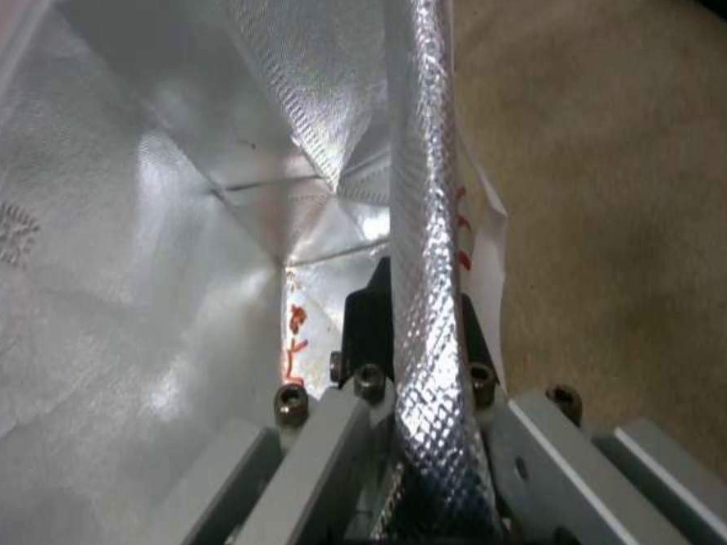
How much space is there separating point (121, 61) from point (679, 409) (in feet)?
2.122

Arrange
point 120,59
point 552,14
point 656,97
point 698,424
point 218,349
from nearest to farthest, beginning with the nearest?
point 120,59, point 218,349, point 698,424, point 656,97, point 552,14

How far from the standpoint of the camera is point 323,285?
0.346 m

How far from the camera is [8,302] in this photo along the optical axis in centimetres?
19.0

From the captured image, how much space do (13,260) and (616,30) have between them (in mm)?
1130

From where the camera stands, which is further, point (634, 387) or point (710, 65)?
point (710, 65)

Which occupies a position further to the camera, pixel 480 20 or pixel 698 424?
pixel 480 20

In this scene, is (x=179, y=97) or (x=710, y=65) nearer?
(x=179, y=97)

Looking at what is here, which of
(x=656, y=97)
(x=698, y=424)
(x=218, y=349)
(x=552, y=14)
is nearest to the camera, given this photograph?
(x=218, y=349)

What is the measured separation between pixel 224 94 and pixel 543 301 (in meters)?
0.545

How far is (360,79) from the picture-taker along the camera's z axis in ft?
0.728

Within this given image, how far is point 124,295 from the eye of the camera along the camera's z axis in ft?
0.793

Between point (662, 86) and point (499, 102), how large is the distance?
31.7cm

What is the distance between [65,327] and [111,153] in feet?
0.258

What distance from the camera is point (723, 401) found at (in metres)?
0.496

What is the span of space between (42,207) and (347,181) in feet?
0.576

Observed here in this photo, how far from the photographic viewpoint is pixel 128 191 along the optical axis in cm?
24.3

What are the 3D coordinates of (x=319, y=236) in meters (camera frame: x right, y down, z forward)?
(-0.037, -0.022, 0.330)

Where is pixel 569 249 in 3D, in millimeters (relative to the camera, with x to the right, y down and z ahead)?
(345, -29, 661)

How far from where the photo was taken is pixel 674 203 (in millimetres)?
657

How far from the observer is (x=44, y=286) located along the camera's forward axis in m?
0.205

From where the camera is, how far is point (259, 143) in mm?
264

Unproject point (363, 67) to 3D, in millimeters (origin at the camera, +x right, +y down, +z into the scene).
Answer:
(0, -84, 217)
